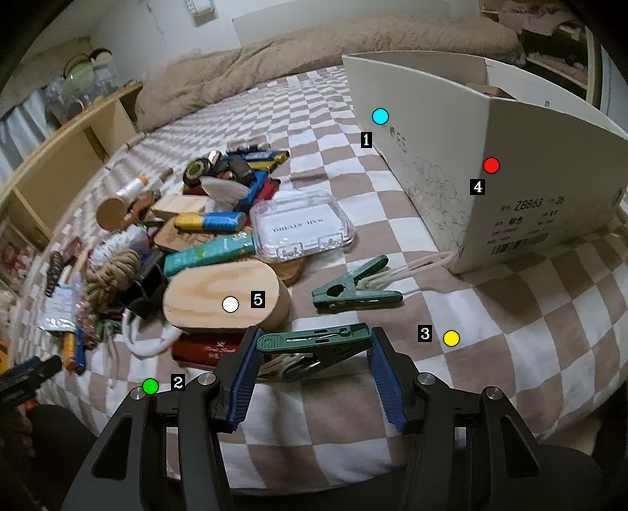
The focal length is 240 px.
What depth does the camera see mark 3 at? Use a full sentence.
Mark 3 lies at roughly 4.5 inches from the camera.
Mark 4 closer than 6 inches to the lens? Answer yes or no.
yes
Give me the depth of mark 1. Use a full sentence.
The distance from the camera to mark 1 is 7.6 inches.
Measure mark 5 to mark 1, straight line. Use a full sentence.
The direct distance between mark 5 and mark 1 works out to 8.2 inches.
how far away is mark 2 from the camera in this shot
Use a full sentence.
The picture puts mark 2 at a depth of 5.4 inches.
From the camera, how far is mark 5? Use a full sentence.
The depth of mark 5 is 5.4 inches.
